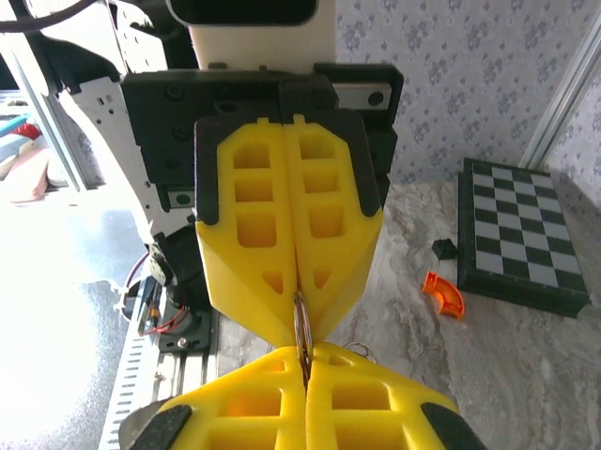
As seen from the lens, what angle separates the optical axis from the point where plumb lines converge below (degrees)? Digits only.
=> 47
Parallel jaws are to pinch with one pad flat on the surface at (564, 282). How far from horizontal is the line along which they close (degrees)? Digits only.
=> 89
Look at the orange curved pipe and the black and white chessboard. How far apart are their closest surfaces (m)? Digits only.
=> 0.014
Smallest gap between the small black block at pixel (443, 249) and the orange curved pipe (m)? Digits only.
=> 0.054
